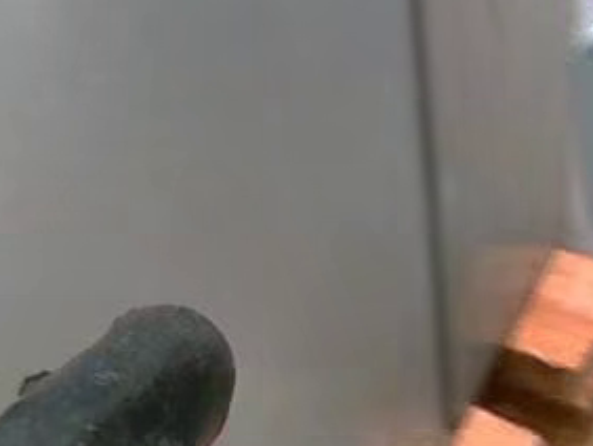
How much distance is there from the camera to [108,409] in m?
0.075

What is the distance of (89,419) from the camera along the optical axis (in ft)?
0.239

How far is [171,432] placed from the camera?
0.286 feet

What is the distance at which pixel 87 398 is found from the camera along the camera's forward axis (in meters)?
0.076

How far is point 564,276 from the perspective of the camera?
0.928 m

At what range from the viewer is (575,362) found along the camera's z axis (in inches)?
32.63

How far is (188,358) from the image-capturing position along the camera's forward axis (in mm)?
92

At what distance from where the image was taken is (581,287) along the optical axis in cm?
90.8
